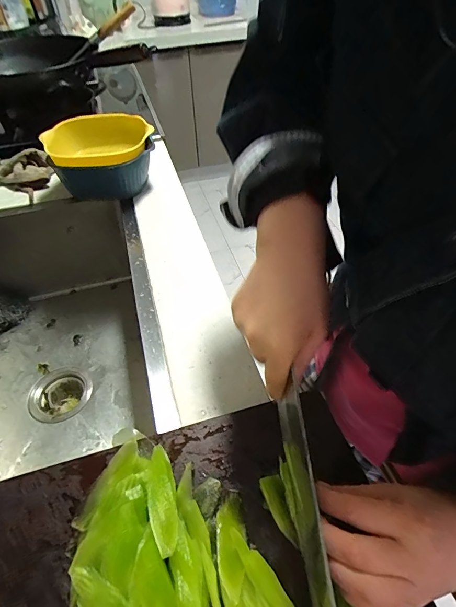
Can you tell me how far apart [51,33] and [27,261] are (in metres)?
0.99

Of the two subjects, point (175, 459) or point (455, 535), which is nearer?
point (455, 535)

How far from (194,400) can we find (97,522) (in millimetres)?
150

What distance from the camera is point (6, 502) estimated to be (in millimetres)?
293

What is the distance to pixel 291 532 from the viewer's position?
0.868 ft

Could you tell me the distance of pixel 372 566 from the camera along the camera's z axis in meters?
0.21

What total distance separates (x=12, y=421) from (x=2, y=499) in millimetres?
335

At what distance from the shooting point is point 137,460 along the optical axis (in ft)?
0.98

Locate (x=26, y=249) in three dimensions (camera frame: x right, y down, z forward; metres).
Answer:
(-0.420, -0.112, 0.755)

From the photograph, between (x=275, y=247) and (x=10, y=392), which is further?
(x=10, y=392)

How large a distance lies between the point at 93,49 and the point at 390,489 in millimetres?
1017

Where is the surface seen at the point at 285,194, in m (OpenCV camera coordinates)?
(0.044, -0.083, 0.275)

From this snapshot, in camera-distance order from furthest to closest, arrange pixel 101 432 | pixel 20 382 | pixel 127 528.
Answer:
pixel 20 382 → pixel 101 432 → pixel 127 528

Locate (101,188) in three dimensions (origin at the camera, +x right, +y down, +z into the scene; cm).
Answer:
(-22.8, -20.9, 65.5)

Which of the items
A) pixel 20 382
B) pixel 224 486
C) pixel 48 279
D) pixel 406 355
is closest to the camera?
pixel 406 355

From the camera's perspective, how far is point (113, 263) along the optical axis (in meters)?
0.90

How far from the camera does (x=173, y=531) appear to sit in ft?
0.85

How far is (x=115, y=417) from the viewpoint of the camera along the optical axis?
0.59 metres

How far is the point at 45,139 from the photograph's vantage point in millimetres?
638

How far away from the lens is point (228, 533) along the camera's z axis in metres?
0.27

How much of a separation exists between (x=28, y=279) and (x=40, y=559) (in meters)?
0.69

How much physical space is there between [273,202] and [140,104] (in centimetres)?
253.4

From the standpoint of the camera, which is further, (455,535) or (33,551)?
(33,551)
